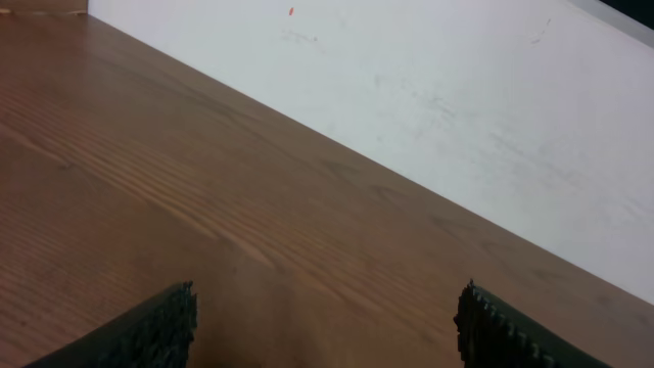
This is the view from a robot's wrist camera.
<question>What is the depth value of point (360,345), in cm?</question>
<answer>The camera is 29.4 cm from point (360,345).</answer>
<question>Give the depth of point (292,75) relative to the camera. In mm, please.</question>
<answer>597 mm from the camera.</answer>
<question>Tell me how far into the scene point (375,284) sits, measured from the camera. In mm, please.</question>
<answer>I'd estimate 366 mm.</answer>
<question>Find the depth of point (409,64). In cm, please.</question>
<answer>Looks like 55.2 cm.</answer>
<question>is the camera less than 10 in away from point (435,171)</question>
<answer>No</answer>
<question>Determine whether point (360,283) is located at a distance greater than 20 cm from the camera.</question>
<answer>Yes</answer>
